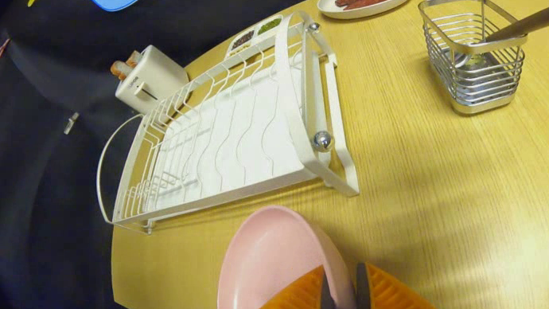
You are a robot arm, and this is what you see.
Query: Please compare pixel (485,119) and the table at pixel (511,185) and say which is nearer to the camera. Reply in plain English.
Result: That's the table at pixel (511,185).
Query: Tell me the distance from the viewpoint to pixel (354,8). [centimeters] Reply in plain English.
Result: It's about 38.9 cm away.
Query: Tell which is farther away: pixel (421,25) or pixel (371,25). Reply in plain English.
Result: It's pixel (371,25).
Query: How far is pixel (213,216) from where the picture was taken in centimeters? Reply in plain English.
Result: Pixel (213,216) sits about 33.6 cm away.
